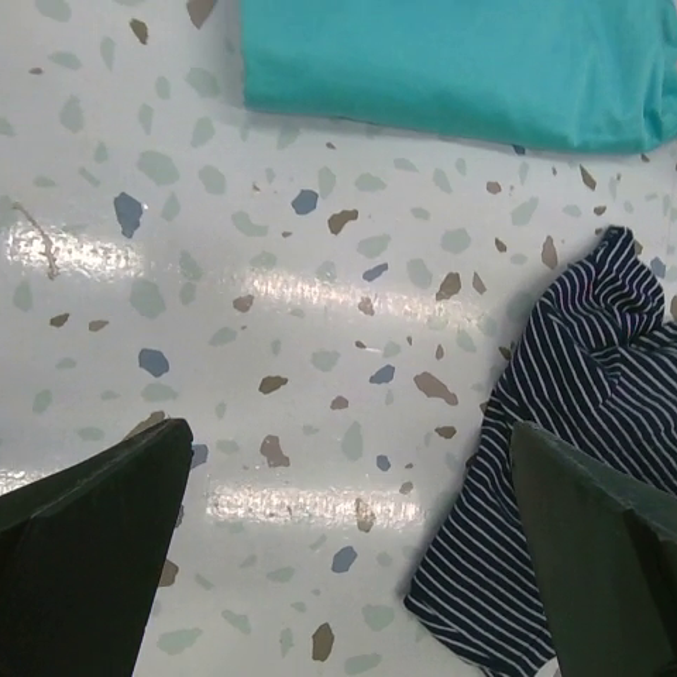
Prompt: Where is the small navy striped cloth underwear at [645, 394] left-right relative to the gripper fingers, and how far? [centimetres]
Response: Right: 17.4 centimetres

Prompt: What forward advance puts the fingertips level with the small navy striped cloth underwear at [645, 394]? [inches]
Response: Approximately 4.8 inches

